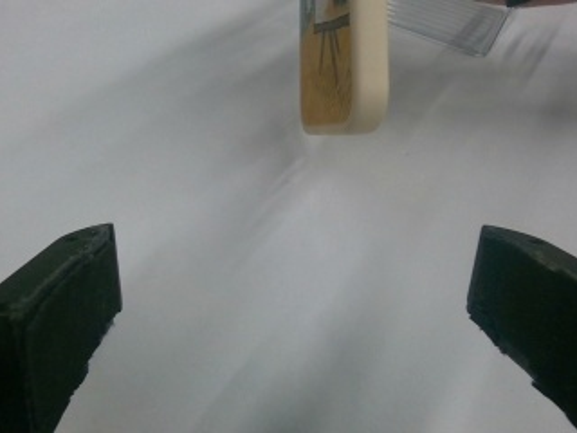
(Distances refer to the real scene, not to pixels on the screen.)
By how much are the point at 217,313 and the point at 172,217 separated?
2.19 inches

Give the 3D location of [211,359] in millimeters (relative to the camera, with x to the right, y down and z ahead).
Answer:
(-30, 56, 150)

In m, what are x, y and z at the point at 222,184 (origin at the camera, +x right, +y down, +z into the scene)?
(-0.035, -0.017, 0.206)

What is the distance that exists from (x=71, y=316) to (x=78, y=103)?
21.1 cm

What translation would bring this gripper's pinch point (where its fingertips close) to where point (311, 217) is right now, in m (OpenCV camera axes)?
(0.010, -0.007, 0.084)

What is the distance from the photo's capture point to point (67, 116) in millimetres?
227

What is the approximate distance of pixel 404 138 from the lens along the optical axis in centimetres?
24.4

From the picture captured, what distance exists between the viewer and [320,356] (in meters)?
0.16

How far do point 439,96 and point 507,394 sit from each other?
194 mm

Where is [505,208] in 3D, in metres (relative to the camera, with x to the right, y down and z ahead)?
(0.115, -0.004, 0.216)

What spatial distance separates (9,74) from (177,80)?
11.2 cm

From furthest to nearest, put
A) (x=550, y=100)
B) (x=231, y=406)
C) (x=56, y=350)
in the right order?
1. (x=550, y=100)
2. (x=231, y=406)
3. (x=56, y=350)

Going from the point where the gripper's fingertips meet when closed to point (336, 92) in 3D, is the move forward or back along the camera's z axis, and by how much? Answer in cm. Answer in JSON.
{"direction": "forward", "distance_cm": 3.2}

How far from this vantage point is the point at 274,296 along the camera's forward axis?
0.17 m

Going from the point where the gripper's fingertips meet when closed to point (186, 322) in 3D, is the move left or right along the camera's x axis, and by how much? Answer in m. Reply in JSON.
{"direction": "left", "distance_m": 0.043}

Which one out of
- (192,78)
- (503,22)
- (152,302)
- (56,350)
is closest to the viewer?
(56,350)

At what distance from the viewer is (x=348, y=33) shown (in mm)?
132

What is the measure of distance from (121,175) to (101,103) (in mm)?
67

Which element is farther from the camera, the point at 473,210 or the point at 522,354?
the point at 473,210

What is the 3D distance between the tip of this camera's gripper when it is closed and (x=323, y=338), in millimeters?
64

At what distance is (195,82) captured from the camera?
0.26 metres

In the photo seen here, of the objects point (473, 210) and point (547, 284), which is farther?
point (473, 210)

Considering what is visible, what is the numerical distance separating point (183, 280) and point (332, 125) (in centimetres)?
9.1

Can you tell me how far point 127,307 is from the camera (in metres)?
0.16

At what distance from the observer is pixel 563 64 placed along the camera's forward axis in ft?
1.04

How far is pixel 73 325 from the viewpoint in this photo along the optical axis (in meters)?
0.07

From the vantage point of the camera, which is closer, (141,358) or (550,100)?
(141,358)
